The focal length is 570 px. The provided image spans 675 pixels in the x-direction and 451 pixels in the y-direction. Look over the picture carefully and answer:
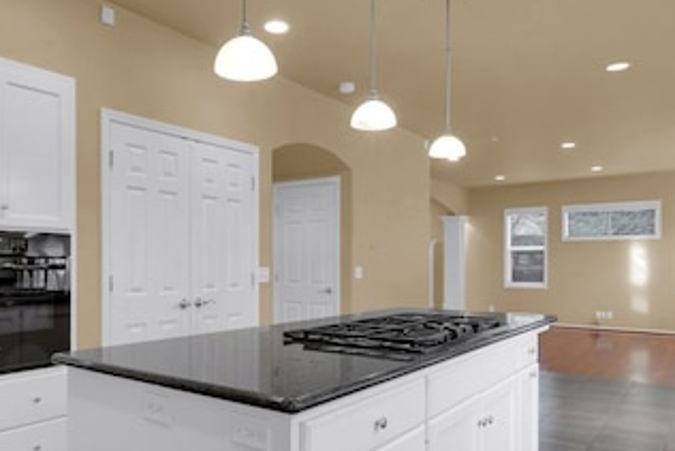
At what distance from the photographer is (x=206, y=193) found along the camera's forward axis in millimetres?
3991

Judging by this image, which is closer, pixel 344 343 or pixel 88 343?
pixel 344 343

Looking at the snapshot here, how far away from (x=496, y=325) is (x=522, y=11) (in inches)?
84.0

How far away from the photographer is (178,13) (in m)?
3.62

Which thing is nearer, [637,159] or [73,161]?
[73,161]

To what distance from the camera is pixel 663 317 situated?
9746mm

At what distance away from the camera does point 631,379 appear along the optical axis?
19.4 feet

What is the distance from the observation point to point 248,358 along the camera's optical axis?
178 cm

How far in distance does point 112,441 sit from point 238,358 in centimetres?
44

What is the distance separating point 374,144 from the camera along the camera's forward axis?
19.4 feet

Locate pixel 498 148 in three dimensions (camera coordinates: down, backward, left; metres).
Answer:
(-1.01, -7.79, -2.16)

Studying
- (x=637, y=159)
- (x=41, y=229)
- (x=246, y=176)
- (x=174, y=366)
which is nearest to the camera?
(x=174, y=366)

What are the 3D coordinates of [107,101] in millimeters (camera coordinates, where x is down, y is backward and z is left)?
(-743, -3436, 1396)

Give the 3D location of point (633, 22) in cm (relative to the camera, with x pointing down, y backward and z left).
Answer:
(-131, -384, -192)

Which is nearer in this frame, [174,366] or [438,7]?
[174,366]

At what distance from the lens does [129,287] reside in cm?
345

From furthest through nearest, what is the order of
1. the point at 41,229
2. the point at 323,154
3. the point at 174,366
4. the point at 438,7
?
the point at 323,154 > the point at 438,7 > the point at 41,229 > the point at 174,366

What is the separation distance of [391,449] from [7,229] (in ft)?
7.62

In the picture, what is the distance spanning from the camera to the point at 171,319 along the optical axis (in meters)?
3.70

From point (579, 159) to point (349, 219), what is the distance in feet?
15.4

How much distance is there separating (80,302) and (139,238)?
0.55 m

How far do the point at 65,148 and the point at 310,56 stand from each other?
200 cm

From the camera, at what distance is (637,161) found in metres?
8.77
